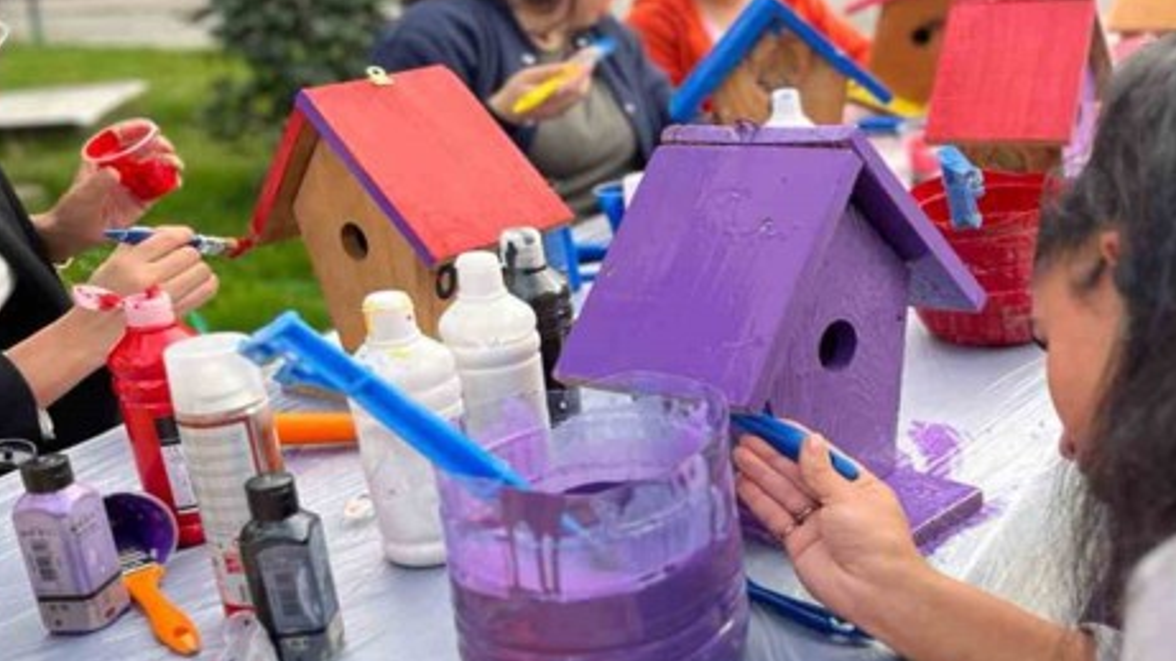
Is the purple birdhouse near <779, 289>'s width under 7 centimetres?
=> No.
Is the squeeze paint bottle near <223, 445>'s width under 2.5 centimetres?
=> No.
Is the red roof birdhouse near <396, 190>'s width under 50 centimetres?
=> Yes.
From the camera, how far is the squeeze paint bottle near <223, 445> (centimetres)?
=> 101.5 centimetres.
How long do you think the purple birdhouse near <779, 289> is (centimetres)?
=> 25.9 centimetres.
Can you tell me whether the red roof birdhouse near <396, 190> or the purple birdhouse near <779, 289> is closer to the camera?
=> The purple birdhouse.
